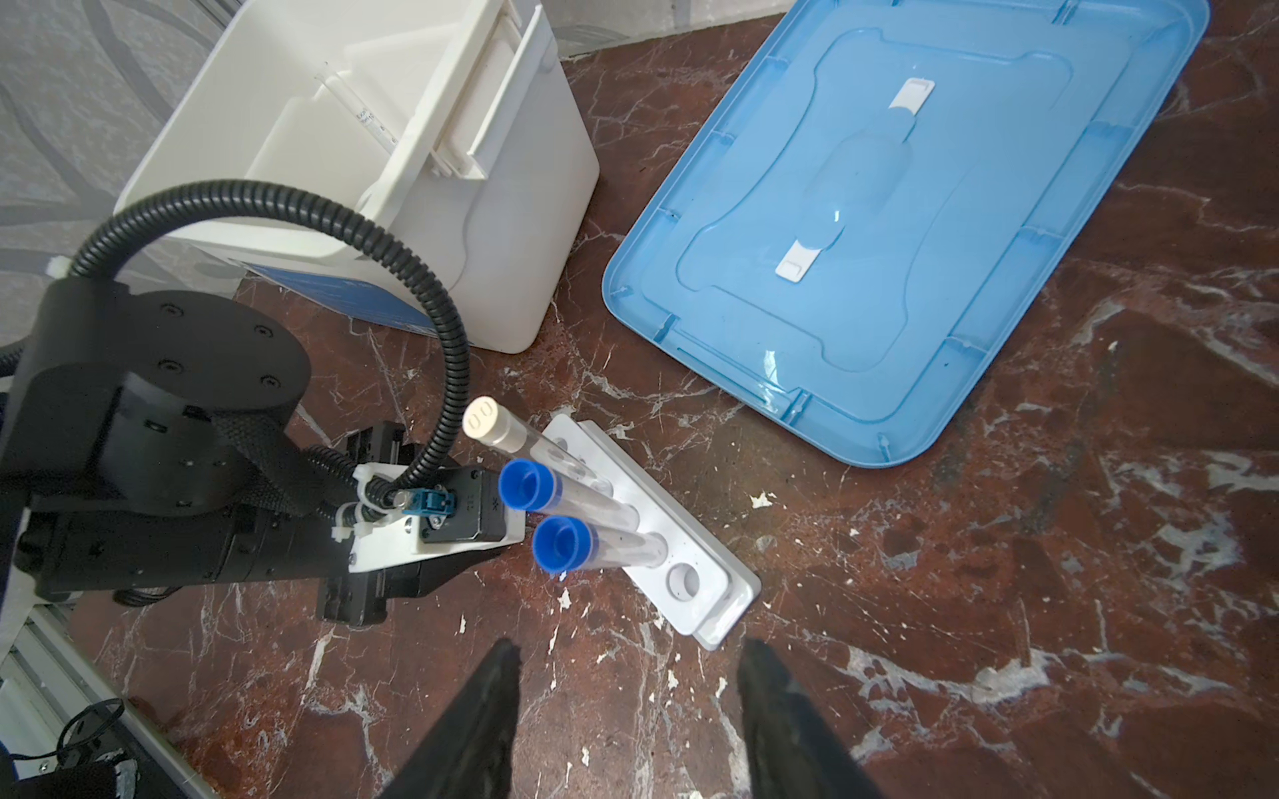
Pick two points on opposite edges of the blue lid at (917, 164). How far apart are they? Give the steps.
Physical size ≈ 26.3 cm
Edge pixels: (756, 55), (1059, 260)
Apparent size = √((1059 − 756)² + (260 − 55)²) = 366 px
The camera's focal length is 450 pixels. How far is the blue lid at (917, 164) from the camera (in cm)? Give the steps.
Depth = focal length × physical size ÷ apparent size = 450 × 26.3 ÷ 366 = 32.3 cm
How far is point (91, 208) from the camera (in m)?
0.535
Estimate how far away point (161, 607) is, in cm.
45.3
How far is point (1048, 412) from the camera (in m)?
0.237
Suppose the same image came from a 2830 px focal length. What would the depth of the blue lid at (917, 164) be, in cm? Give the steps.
Depth = focal length × physical size ÷ apparent size = 2830 × 26.3 ÷ 366 = 203.4 cm
